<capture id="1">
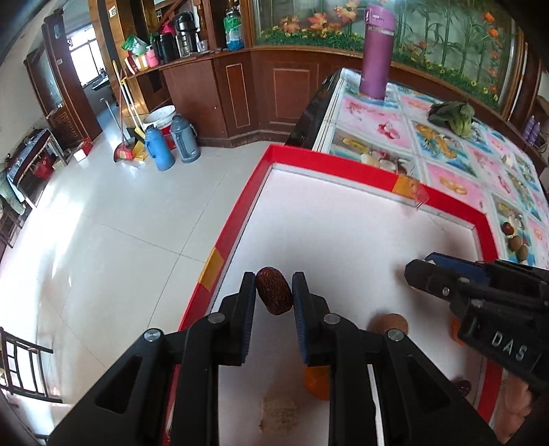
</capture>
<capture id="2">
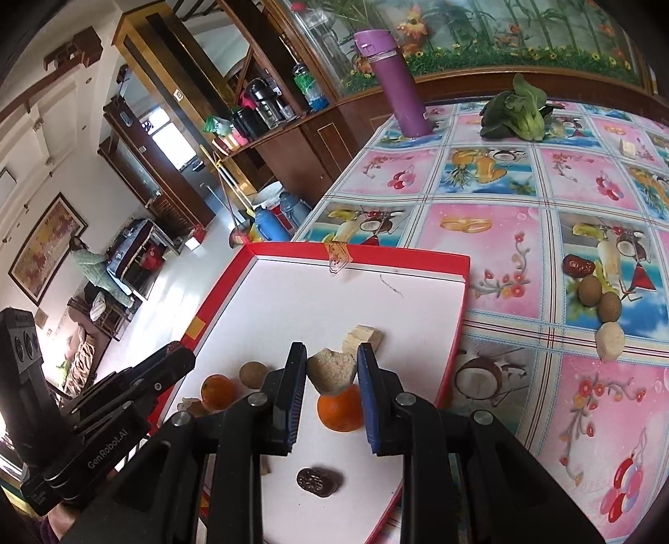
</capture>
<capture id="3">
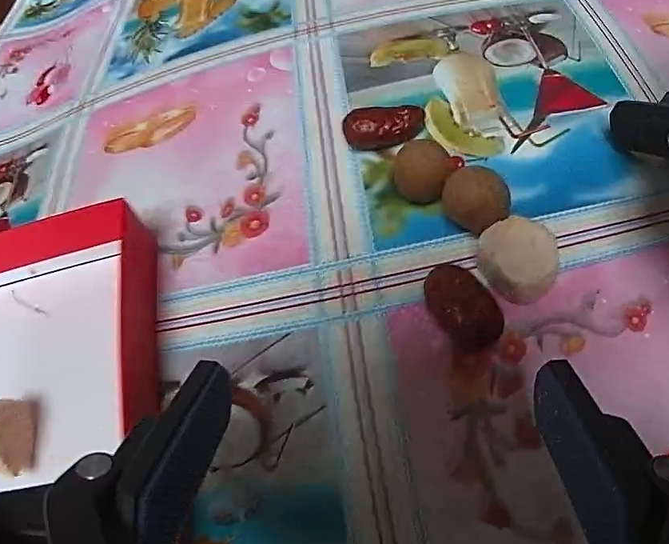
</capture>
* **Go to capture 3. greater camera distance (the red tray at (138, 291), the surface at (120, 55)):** surface at (120, 55)
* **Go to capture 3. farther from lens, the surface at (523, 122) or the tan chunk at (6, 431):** surface at (523, 122)
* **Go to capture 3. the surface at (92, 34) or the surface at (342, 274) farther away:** surface at (92, 34)
